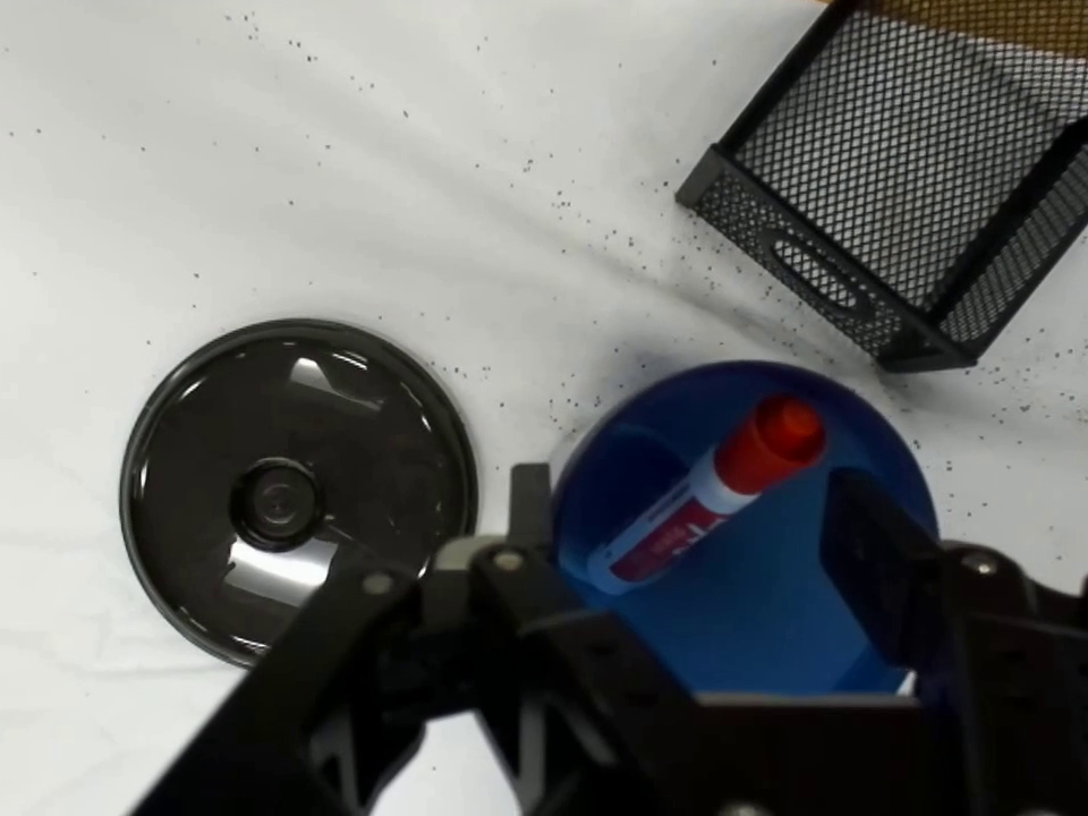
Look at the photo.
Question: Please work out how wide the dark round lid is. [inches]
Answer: 3.3

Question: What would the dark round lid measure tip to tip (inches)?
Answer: 4.6

